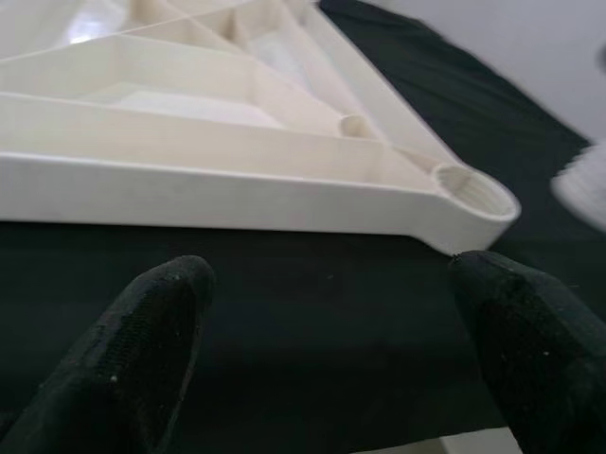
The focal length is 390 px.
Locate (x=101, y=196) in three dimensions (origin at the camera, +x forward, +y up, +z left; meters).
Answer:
(0.182, 0.015, 0.096)

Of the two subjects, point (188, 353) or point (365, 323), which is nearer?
point (188, 353)

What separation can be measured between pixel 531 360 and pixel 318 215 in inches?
6.22

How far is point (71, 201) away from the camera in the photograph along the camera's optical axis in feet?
0.590

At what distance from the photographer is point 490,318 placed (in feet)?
0.259

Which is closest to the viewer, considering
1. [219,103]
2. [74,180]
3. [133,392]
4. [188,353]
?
[133,392]

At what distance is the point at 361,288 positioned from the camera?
214mm

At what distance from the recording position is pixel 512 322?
72mm

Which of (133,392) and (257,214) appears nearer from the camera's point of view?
(133,392)

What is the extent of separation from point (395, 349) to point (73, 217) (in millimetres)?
170

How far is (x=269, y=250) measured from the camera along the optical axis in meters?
0.213

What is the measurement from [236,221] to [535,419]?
0.542 ft

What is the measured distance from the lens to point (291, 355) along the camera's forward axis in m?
0.175

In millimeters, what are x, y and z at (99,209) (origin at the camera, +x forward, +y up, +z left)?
(185, 8, 99)

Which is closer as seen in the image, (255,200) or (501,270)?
(501,270)

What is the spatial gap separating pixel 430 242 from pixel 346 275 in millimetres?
71

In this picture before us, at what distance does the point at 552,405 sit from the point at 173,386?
68mm

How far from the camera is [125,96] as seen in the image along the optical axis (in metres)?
0.282

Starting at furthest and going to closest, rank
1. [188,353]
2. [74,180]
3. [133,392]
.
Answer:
[74,180]
[188,353]
[133,392]

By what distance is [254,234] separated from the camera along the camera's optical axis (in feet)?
0.717

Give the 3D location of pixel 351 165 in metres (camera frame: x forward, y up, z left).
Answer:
(0.257, 0.041, -0.031)

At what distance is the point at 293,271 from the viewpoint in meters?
0.207

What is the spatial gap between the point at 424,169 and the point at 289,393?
0.170m
